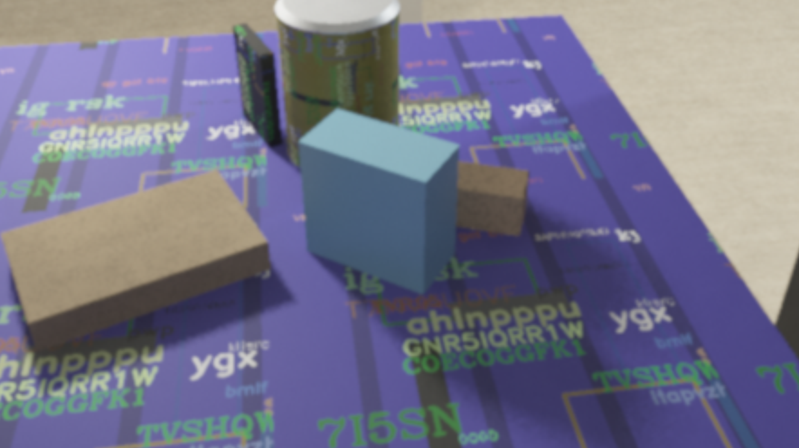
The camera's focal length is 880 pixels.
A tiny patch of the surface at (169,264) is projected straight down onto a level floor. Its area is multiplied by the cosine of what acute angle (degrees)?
1°
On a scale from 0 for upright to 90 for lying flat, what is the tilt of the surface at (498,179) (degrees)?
90°
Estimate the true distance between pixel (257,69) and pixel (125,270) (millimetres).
163 millimetres
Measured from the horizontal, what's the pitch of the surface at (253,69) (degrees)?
90°
